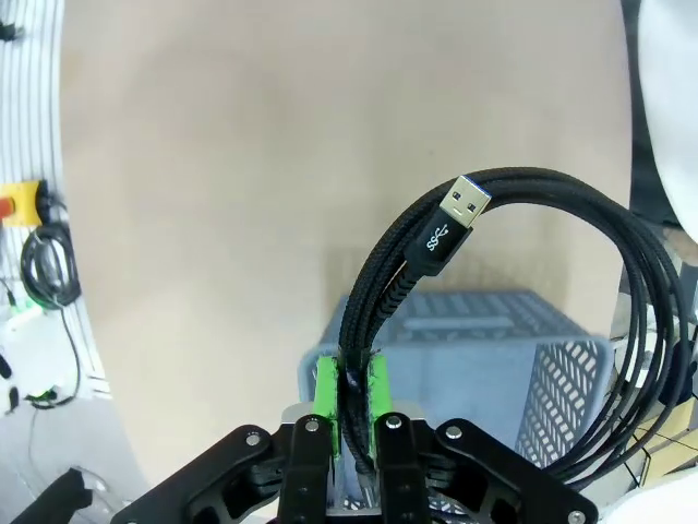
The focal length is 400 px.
Is the point at (468, 140) at less than 620 millimeters from the camera?
(A) No
(B) Yes
Answer: B
Along the viewing direction, how far away is the point at (469, 91)?
(A) 304 millimeters
(B) 444 millimeters
(C) 648 millimeters
Answer: A
Could you check which is nearer to the camera, the point at (158, 426) or the point at (104, 150)?
(A) the point at (158, 426)
(B) the point at (104, 150)
Answer: B
the depth at the point at (16, 163)?
(A) 939 millimeters
(B) 493 millimeters
Answer: B
Report the point-to-point distance between the point at (390, 55) and the point at (104, 150).
(A) 115 millimeters
(B) 185 millimeters
(C) 482 millimeters
(D) 299 millimeters
Answer: D
Tell me the distance from the camera to the point at (549, 100).
(A) 299 millimeters
(B) 183 millimeters
Answer: A
How far does the point at (390, 55) lie from the point of view of this shot?
(A) 151 millimeters
(B) 300 millimeters
Answer: B
